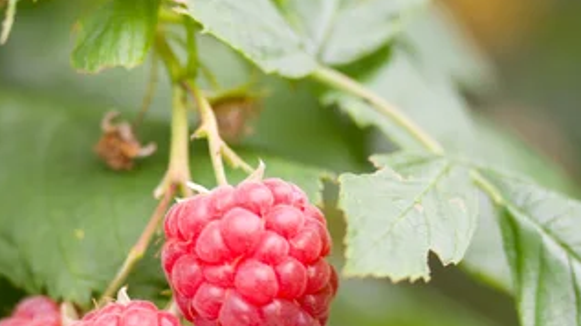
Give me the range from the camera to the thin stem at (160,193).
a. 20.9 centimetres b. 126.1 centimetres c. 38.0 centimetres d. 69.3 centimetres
a.

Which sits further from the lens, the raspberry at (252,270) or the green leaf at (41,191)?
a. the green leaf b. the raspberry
a.

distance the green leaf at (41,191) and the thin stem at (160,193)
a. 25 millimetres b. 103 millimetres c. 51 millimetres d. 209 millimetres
a.

